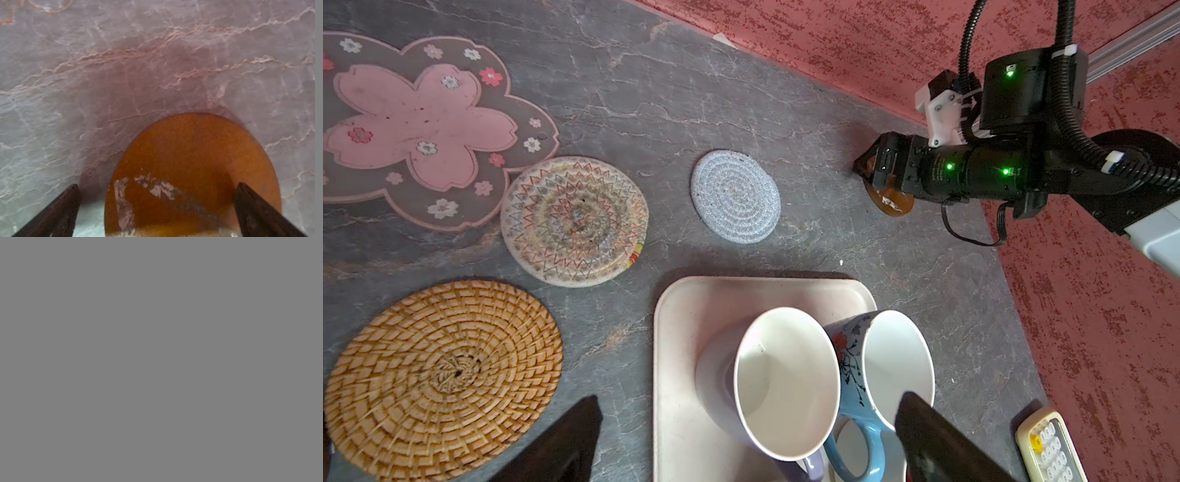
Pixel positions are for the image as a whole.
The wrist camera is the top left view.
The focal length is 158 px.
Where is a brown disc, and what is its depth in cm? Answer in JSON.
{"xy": [190, 153], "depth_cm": 8.9}
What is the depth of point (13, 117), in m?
0.098
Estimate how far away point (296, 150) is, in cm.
11.6
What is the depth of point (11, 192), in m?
0.094
